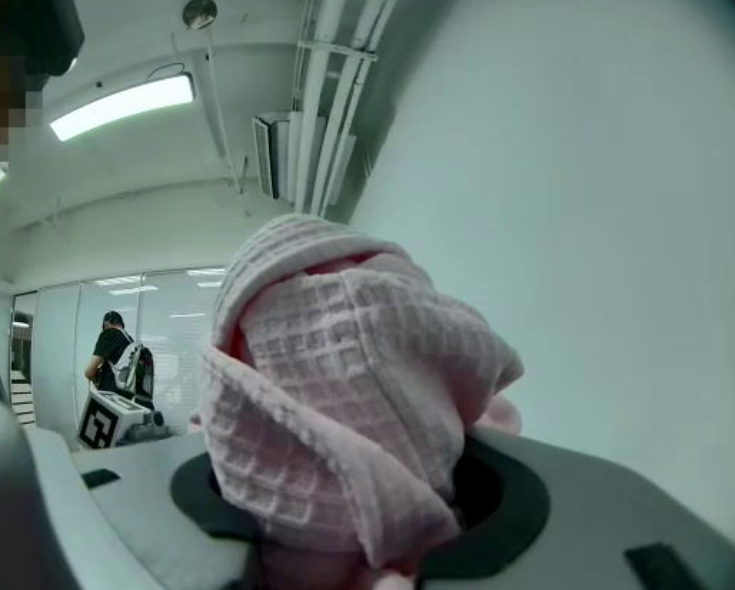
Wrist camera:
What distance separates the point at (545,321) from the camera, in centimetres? about 49 cm
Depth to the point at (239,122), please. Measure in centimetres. about 163 cm
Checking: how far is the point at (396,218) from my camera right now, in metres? about 1.28 m
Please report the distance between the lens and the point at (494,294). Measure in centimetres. about 66 cm
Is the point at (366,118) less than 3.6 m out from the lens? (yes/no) yes
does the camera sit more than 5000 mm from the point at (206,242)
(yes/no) no
